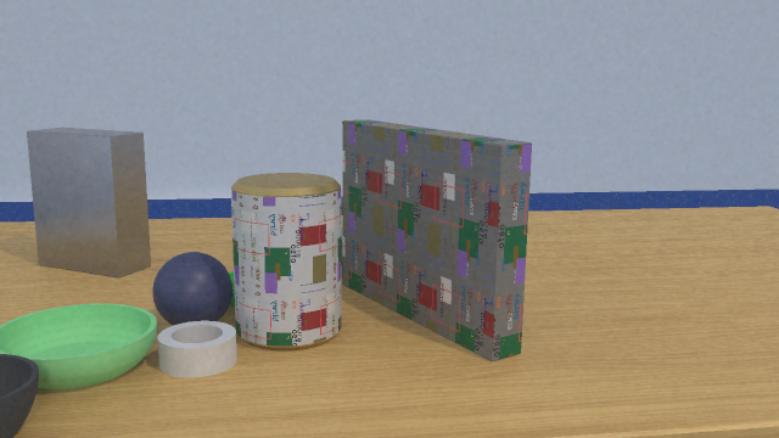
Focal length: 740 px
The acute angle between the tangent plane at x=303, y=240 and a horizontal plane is 90°.
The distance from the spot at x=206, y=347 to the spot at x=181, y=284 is 69 millimetres.
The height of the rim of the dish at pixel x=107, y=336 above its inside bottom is 22 millimetres.
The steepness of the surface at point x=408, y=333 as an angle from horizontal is 0°.
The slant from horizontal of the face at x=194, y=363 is 90°.
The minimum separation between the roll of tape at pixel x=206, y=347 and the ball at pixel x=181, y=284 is 13 millimetres.
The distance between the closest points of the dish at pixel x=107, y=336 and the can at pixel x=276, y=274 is 53 millimetres.
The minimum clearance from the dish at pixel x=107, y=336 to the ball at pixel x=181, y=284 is 13 millimetres.
